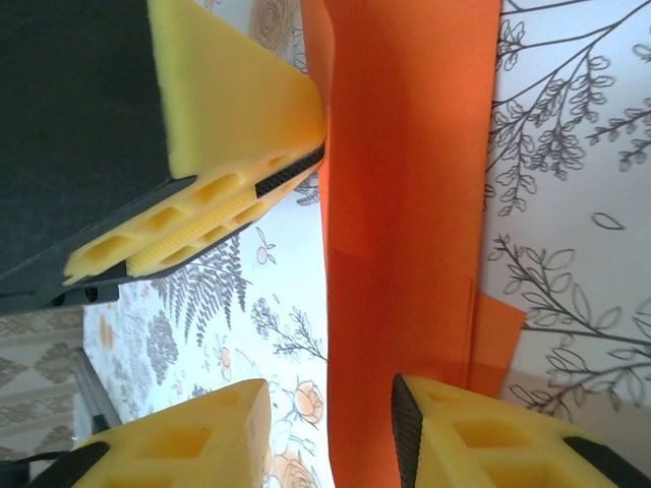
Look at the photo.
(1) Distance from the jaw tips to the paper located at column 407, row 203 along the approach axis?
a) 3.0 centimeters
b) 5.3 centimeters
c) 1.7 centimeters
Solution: a
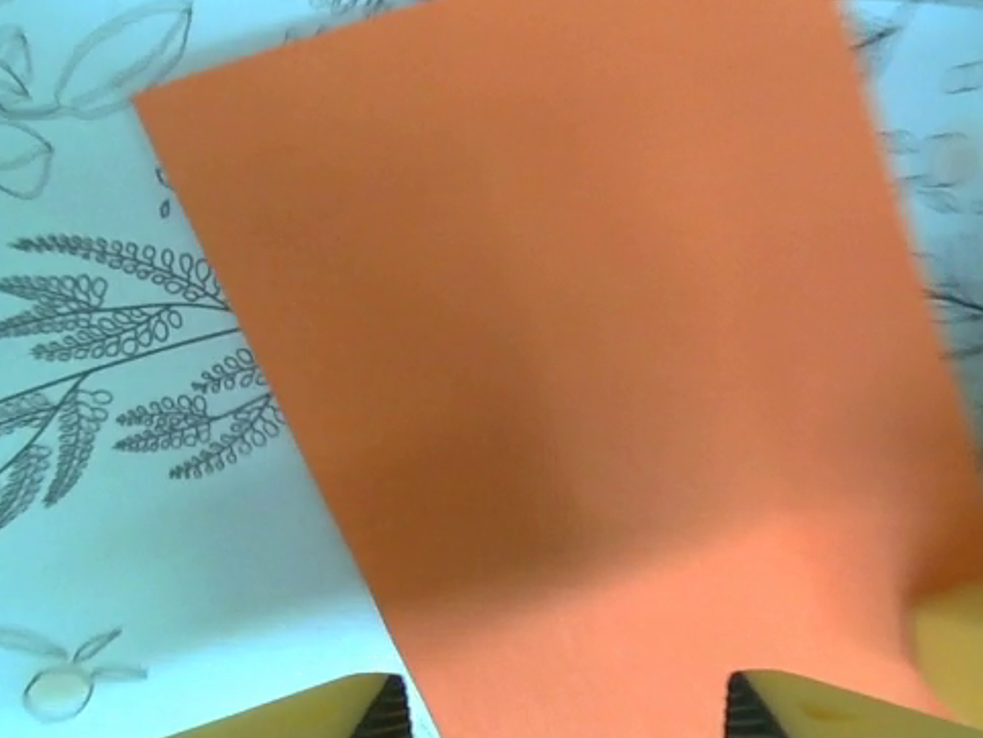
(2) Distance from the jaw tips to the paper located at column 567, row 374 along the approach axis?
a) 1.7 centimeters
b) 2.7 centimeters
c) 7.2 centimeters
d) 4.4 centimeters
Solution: d
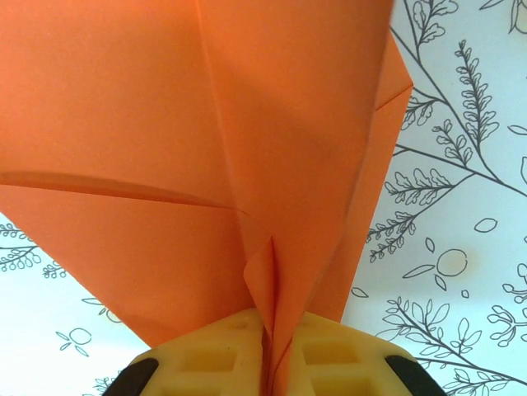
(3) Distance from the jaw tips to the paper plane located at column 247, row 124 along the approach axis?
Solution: 0.7 centimeters
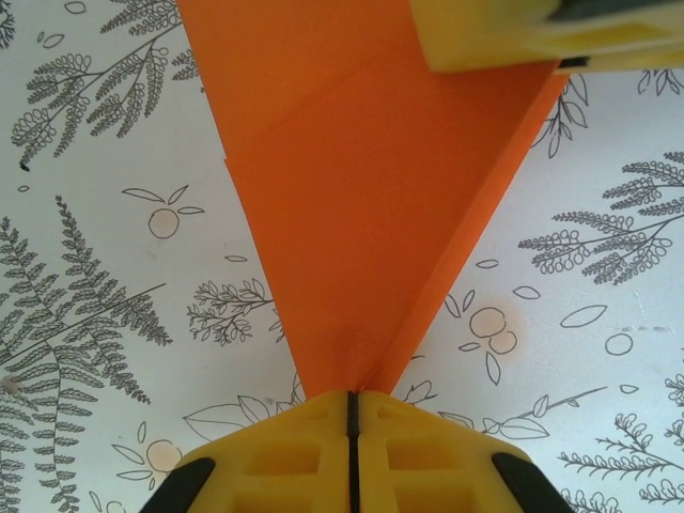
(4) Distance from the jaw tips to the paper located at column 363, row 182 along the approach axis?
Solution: 2.2 centimeters
